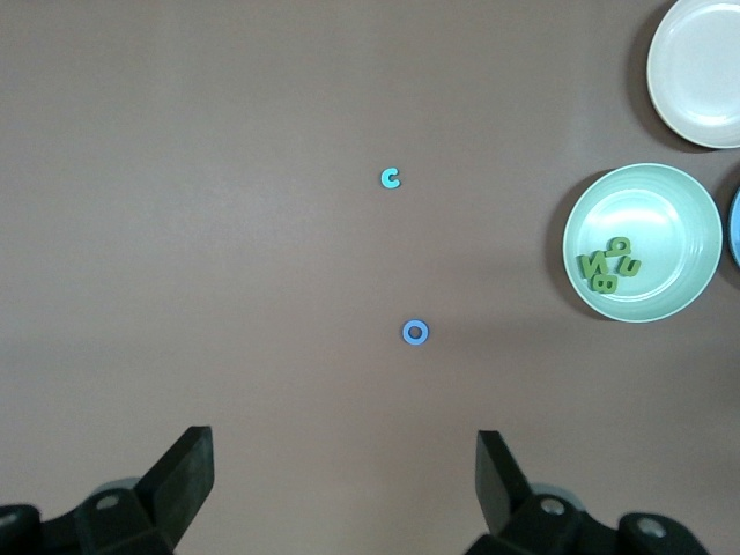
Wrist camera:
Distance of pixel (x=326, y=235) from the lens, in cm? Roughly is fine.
~58 centimeters
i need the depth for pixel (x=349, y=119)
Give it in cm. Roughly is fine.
~57 centimeters
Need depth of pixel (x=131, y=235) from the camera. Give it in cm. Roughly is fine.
~59 centimeters
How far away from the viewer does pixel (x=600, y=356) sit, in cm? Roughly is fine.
~60 centimeters
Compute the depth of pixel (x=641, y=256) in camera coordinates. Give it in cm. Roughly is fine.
~58 centimeters
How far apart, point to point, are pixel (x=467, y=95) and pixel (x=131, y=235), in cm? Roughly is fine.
~47 centimeters
